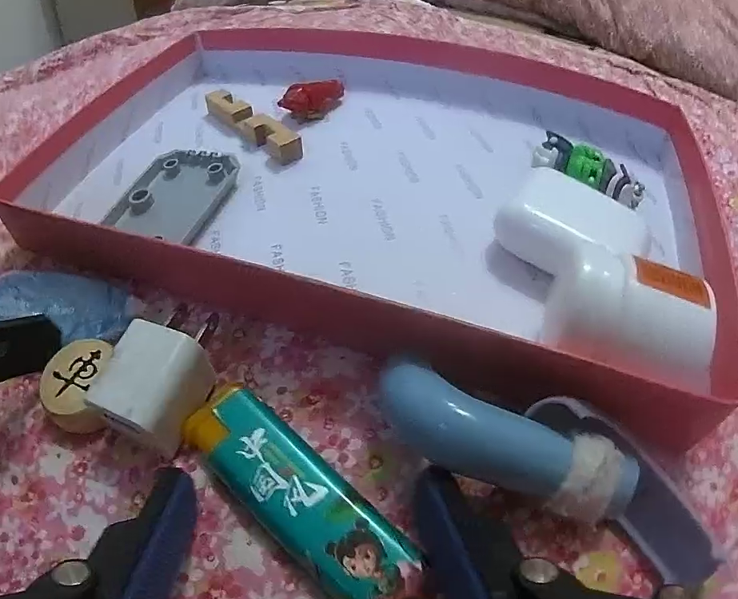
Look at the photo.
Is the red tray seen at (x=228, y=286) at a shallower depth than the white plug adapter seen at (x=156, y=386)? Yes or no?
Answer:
No.
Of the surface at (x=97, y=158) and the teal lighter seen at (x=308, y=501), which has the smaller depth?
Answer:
It's the teal lighter seen at (x=308, y=501).
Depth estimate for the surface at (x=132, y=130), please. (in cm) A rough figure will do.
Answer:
24 centimeters, roughly.
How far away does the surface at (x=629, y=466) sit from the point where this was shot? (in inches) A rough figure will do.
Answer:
Maybe 4 inches.
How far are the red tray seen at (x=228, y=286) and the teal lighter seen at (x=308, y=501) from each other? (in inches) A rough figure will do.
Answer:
Close to 3 inches.
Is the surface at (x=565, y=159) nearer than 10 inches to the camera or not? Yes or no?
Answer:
Yes.
